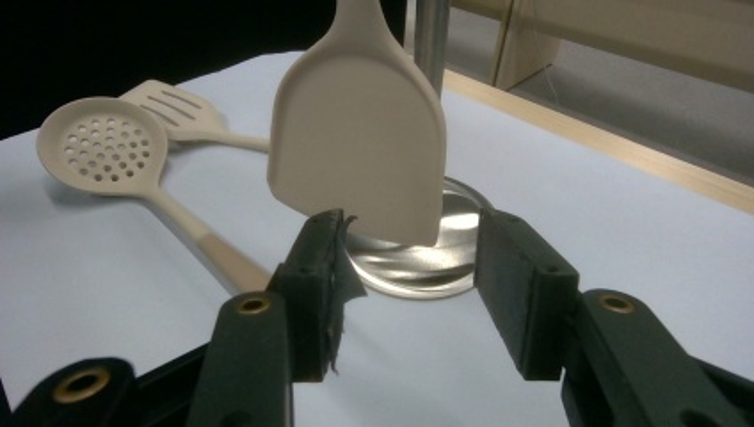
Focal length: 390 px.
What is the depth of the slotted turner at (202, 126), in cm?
40.8
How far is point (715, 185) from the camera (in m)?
0.40
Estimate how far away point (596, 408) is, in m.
0.06
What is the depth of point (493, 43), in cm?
222.0
